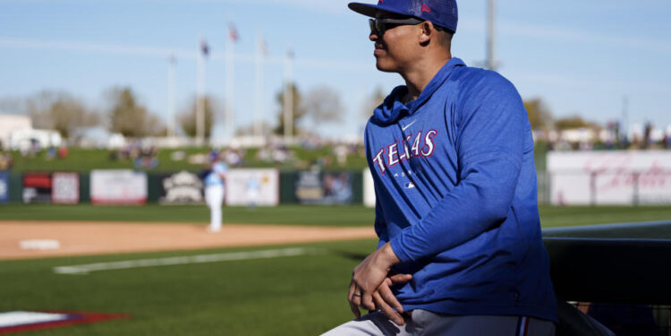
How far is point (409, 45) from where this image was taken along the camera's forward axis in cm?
246

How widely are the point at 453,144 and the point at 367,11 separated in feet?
1.76

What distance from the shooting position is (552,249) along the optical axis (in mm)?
2707

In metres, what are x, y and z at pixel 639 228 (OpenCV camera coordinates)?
(1.17, 0.23, 3.15)

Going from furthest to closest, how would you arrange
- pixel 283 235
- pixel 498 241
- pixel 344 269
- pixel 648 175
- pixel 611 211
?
1. pixel 648 175
2. pixel 611 211
3. pixel 283 235
4. pixel 344 269
5. pixel 498 241

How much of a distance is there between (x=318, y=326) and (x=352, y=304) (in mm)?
5198

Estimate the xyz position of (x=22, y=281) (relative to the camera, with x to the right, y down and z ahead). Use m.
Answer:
(-4.26, 1.55, 11.12)

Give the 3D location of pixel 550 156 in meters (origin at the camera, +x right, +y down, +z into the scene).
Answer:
(10.34, -0.56, 39.25)

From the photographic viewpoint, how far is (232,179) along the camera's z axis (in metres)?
38.7

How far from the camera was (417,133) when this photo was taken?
2400mm

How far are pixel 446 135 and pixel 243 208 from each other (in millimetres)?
33791

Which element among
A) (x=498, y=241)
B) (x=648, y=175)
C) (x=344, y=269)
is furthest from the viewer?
(x=648, y=175)

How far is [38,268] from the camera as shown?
1296 centimetres

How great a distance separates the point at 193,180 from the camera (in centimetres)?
3856

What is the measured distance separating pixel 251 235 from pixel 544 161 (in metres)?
21.0

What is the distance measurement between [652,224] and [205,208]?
33051 millimetres

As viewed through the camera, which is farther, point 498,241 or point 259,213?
point 259,213

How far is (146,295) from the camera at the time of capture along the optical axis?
9.73 meters

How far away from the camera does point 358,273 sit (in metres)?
2.38

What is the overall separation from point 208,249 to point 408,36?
14.1 metres

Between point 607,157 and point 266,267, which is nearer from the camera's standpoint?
point 266,267

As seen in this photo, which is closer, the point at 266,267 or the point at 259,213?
the point at 266,267

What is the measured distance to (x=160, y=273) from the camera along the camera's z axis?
39.2 ft
